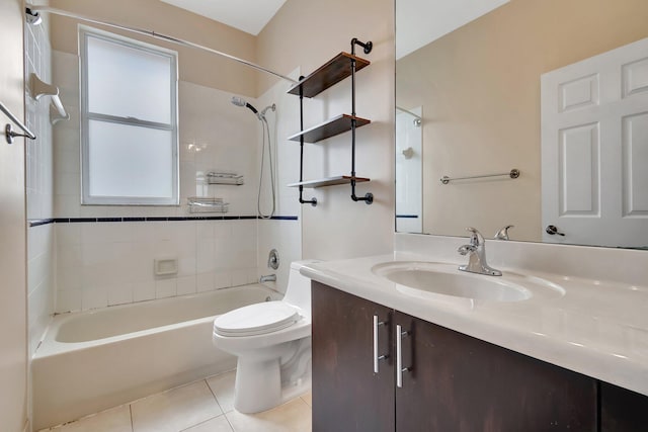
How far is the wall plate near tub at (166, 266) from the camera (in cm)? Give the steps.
Opposite edges: (154, 267), (178, 267)
Physical span ~ 18.6 cm
Span in the image = 178 - 154 = 24 px
Focal length ~ 290 px
Depth = focal length * physical span / span in the image = 290 * 18.6 / 24 = 224.8 cm
